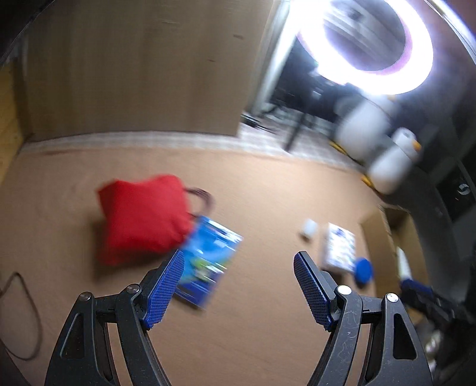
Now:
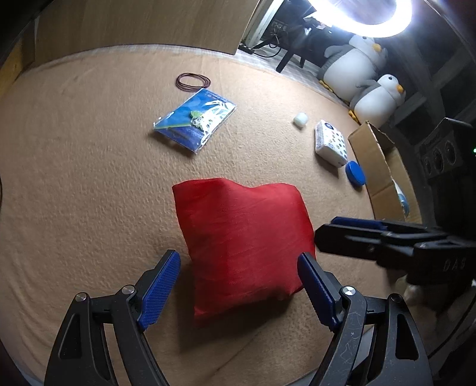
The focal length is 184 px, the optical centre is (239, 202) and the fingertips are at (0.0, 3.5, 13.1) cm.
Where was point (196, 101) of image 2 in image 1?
[199, 241]
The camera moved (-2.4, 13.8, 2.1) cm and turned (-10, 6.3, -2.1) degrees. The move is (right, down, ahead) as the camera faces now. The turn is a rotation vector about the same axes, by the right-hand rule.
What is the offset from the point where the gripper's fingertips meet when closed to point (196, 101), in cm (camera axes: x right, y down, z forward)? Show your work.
Same point in image 1: (199, 241)
Lens distortion: too large to triangulate
Estimated depth ≈ 20.9 cm
Right of the camera ≈ -5.6 cm
Down from the camera ≈ -13.2 cm
From the fingertips = (right, down, depth) - fingertips = (-5.6, -13.2, 20.9) - (0.0, 3.5, 13.1) = (-5.6, -16.7, 7.8) cm
Would the fingertips close on that exact spot? no
